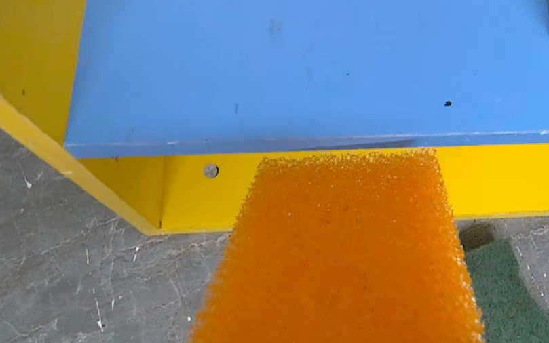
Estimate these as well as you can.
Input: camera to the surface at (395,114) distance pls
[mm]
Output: 178 mm.
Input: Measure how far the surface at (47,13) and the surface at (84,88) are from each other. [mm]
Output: 29 mm.
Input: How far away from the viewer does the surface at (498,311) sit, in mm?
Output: 265 mm.
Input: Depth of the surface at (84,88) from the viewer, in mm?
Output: 188 mm.
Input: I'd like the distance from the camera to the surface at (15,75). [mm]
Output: 153 mm.
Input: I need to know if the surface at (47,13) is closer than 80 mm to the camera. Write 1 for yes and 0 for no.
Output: 0
